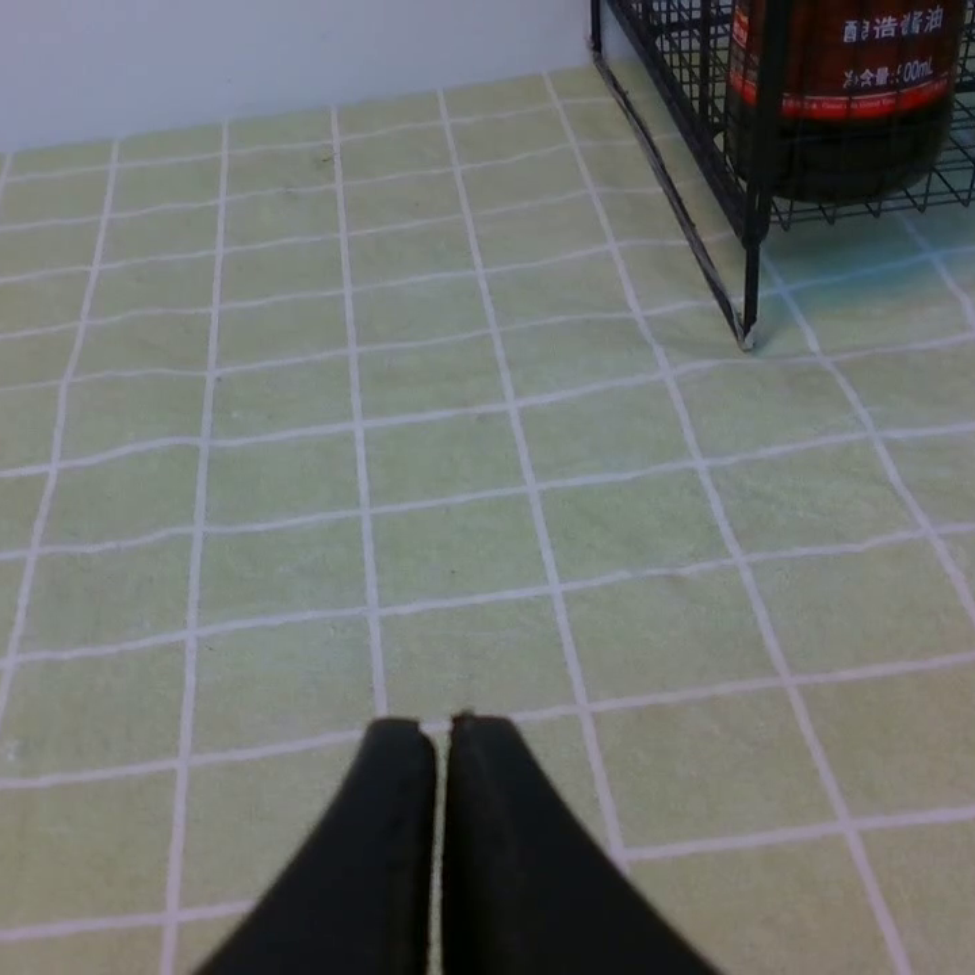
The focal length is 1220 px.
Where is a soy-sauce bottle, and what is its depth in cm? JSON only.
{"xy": [868, 99], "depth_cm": 33.5}
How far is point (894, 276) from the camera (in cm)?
40.8
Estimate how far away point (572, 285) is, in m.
0.43
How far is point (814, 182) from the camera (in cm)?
35.5
